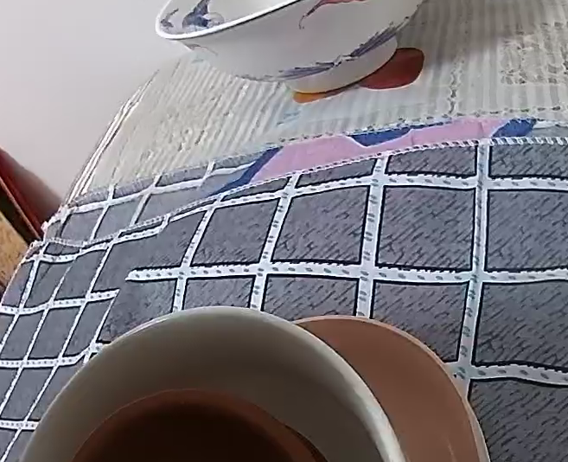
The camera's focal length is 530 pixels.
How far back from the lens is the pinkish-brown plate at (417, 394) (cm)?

12.9 cm

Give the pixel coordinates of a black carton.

not in frame

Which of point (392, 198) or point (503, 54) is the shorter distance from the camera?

point (392, 198)

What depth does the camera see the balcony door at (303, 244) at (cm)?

not in frame

